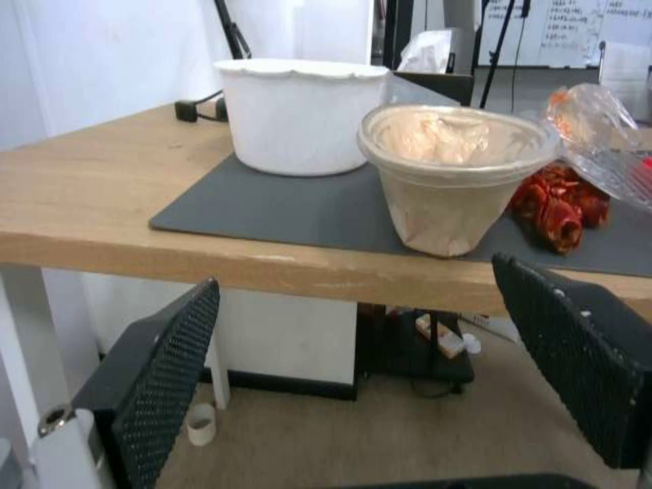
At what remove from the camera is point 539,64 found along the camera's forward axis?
7.650ft

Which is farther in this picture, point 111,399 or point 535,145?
point 535,145

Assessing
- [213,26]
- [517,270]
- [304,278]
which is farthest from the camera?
[213,26]

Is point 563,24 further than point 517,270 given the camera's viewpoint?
Yes

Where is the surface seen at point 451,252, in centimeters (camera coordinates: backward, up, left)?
(-25.4, -0.3, -9.7)

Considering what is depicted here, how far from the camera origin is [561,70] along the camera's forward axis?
240.1cm

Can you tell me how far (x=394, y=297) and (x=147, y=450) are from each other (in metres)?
0.196

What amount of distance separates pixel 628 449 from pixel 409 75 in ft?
2.321

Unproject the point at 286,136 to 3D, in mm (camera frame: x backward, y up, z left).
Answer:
(-376, 95, 44)

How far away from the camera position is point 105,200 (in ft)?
1.129

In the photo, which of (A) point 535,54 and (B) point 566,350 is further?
(A) point 535,54

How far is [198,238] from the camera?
28.1 centimetres

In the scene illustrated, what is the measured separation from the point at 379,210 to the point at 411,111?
8.8 centimetres

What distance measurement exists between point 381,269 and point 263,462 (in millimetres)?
891

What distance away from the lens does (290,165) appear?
1.284 ft

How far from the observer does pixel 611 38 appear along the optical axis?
7.312 feet

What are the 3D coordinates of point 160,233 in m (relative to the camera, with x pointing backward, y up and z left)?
(-0.287, 0.009, 0.144)

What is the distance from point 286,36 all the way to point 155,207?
1.945ft

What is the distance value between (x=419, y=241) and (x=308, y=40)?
64.2cm

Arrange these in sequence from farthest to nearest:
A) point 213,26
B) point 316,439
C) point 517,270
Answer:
point 316,439
point 213,26
point 517,270

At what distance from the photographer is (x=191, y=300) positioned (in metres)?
0.103

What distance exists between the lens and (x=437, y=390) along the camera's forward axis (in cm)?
119.8

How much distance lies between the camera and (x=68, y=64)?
34.86 inches
